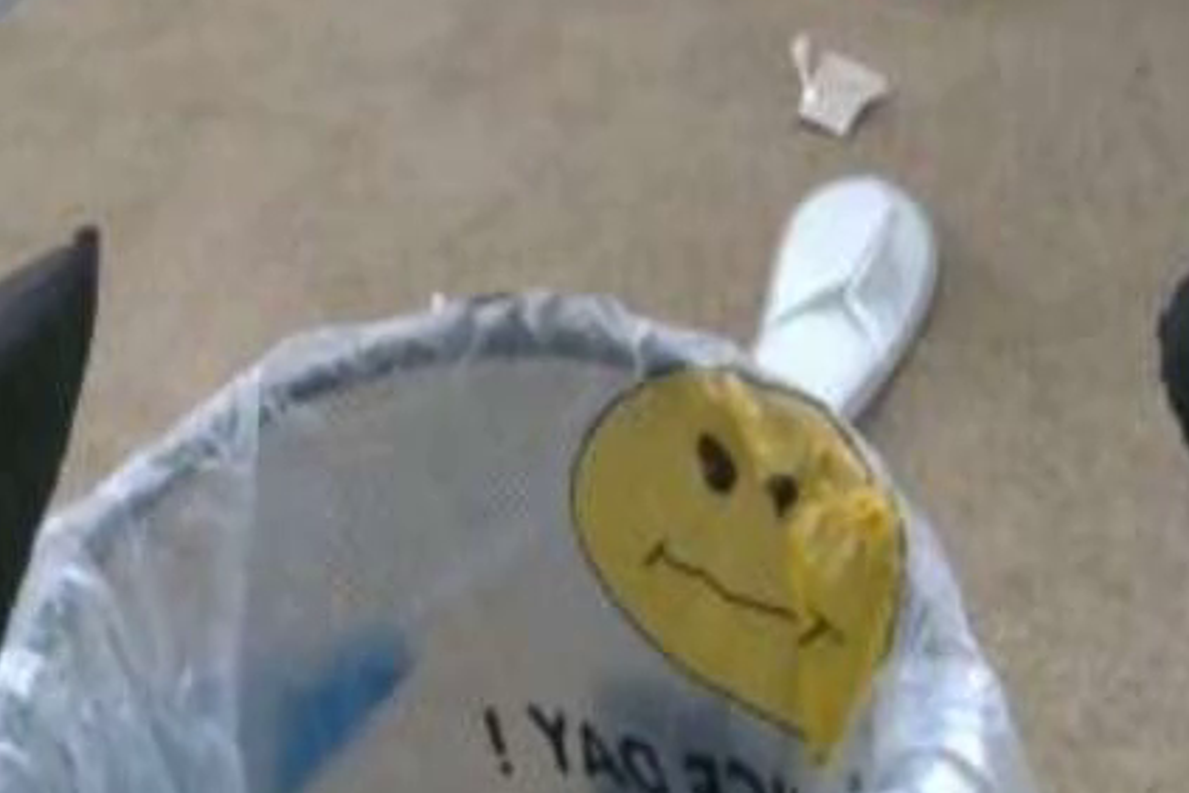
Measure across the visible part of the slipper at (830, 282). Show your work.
Actual size ~ 10.1 cm
Endpoints: (778, 256), (921, 328)
Size in the image = sqrt((921 - 778)**2 + (328 - 256)**2) = 160 px
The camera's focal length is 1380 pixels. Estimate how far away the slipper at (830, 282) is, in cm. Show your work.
Distance from the camera = focal length * actual size / size in the image = 1380 * 10.1 / 160 = 87.1 cm
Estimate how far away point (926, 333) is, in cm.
89.7
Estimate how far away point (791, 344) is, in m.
0.855
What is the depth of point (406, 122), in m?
1.163
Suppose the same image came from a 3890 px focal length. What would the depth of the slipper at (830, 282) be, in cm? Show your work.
Distance from the camera = focal length * actual size / size in the image = 3890 * 10.1 / 160 = 245.6 cm
